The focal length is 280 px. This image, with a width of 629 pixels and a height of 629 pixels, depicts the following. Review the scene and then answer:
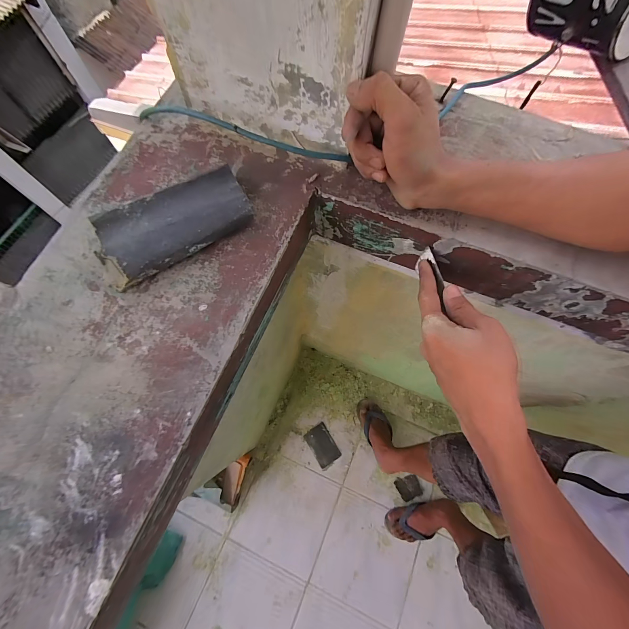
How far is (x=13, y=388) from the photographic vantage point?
22.9 cm

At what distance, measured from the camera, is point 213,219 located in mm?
263

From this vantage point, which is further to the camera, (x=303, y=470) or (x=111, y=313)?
(x=303, y=470)

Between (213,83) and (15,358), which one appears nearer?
(15,358)

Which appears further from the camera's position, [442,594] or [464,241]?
[442,594]

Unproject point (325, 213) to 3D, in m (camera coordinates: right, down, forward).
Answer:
(0.012, -0.118, 0.328)

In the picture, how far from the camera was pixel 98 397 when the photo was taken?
9.05 inches

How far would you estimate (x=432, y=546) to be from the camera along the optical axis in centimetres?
92.6

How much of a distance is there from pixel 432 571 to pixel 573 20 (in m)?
1.32

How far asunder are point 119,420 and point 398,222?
0.31 m

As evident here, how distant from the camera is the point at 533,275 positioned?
29.1cm

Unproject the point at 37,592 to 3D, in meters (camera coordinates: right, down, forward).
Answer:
(-0.184, 0.185, 0.187)

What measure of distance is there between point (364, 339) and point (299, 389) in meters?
0.42

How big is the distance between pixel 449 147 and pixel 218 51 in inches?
10.14

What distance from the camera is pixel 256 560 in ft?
3.03

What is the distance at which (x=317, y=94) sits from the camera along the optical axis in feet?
0.83

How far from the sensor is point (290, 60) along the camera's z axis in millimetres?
238

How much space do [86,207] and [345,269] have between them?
36.3 cm

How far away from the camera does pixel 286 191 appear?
0.30m

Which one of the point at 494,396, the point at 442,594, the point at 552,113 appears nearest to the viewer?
the point at 494,396

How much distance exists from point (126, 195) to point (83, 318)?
135 mm

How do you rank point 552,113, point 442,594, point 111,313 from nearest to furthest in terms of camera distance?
1. point 111,313
2. point 442,594
3. point 552,113

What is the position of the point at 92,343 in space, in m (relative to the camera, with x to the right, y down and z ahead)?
(-0.191, 0.025, 0.243)
